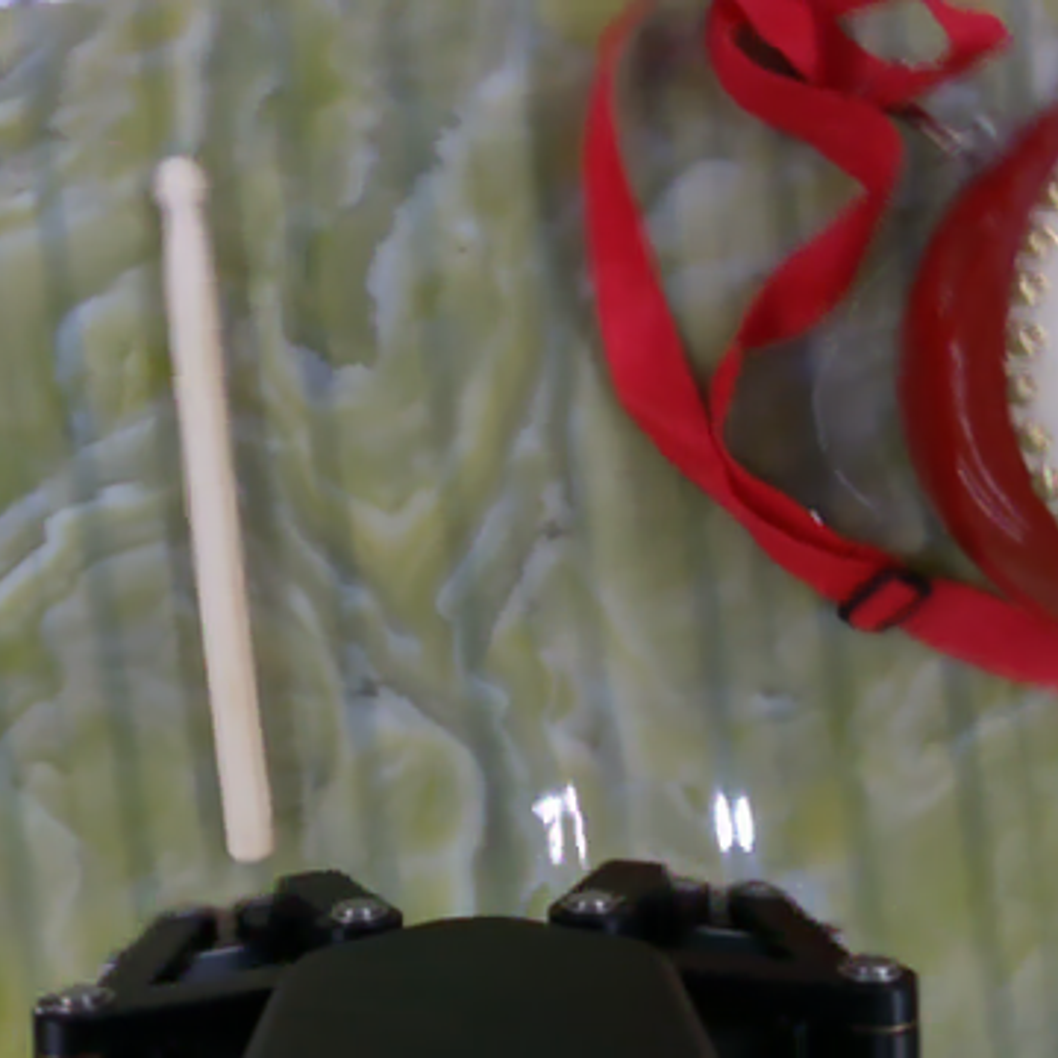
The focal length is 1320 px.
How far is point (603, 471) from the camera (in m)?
0.445
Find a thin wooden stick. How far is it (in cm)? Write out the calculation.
Pixel: (183, 177)
Endpoints: (176, 159), (251, 860)
Apparent size = √((251 − 176)² + (860 − 159)²) = 705 px
Actual size ≈ 22.9 cm
Depth = focal length × actual size / apparent size = 1320 × 22.9 / 705 = 42.9 cm
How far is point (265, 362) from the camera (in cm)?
44.1
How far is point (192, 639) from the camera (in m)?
0.445
